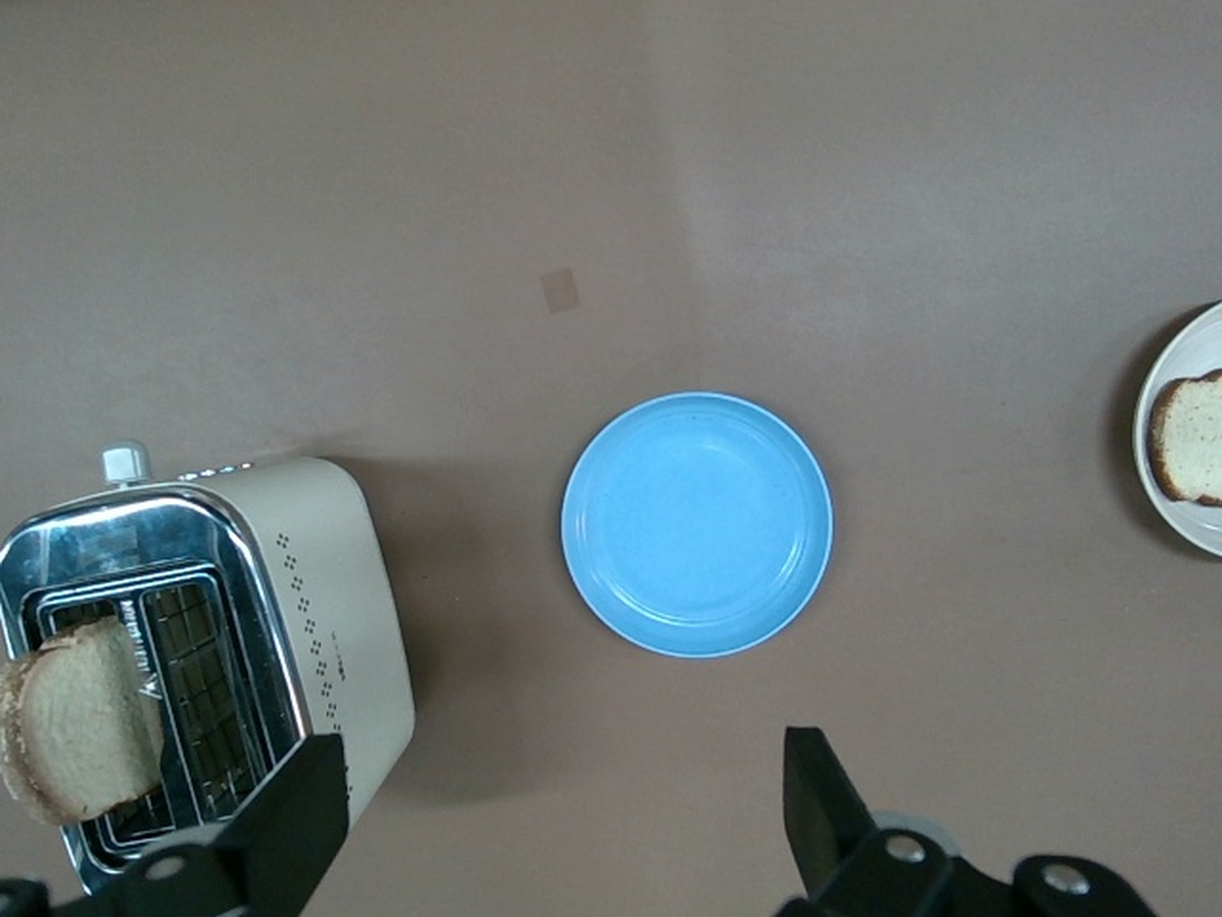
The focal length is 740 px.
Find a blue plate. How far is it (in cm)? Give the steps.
Location: (697, 501)
Edge pixels: (562, 524), (831, 524)
Size in pixels = 831 - 562 = 269 px
Real size ~ 19.8 cm
Depth = focal length * real size / size in pixels = 740 * 19.8 / 269 = 54.5 cm
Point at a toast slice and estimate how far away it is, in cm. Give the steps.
Location: (79, 725)
Edge pixels: (40, 648), (110, 809)
Size in pixels = sqrt((110 - 40)**2 + (809 - 648)**2) = 176 px
Real size ~ 9.5 cm
Depth = focal length * real size / size in pixels = 740 * 9.5 / 176 = 39.9 cm
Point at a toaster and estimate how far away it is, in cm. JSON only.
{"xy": [243, 581], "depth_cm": 39.5}
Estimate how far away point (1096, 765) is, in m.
0.577
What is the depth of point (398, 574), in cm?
57.9
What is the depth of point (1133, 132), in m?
0.526
